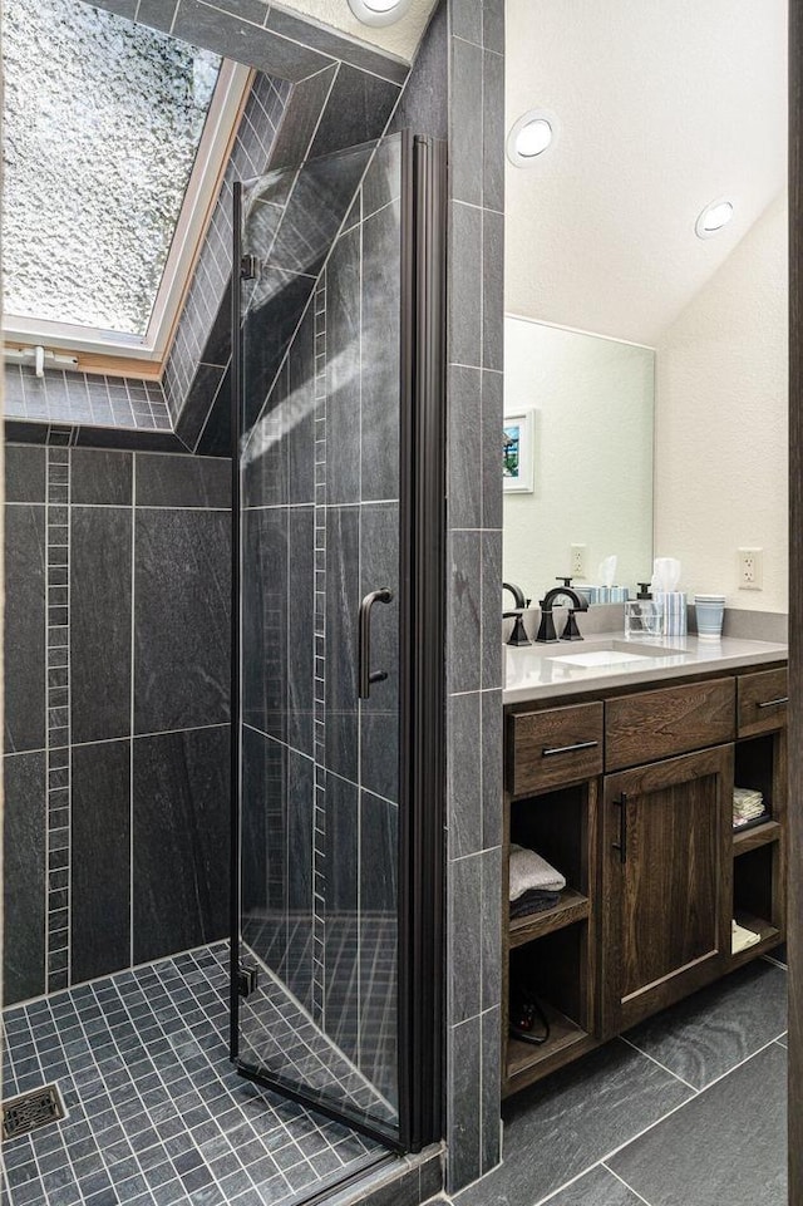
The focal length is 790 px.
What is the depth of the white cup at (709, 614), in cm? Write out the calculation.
Edge pixels: (709, 595), (709, 640)
Real span ≈ 14.5 cm
Span in the image = 640 − 595 = 45 px
Distance = focal length × real span / span in the image = 790 × 14.5 / 45 = 254.6 cm
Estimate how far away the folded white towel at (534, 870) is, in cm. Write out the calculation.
Edge pixels: (514, 844), (514, 902)
Real span ≈ 12.8 cm
Span in the image = 902 − 844 = 58 px
Distance = focal length × real span / span in the image = 790 × 12.8 / 58 = 174.3 cm
